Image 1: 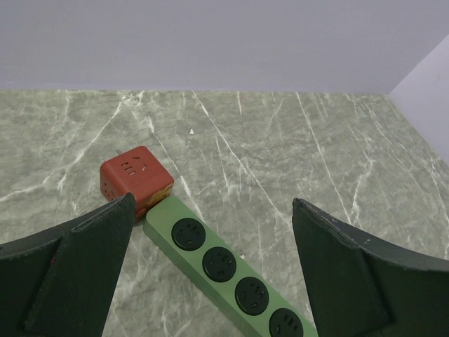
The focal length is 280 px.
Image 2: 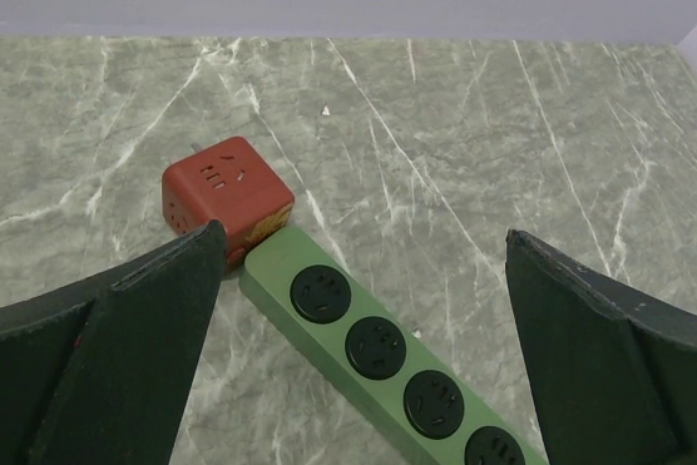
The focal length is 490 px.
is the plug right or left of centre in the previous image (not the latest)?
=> left
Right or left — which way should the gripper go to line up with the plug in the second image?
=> left
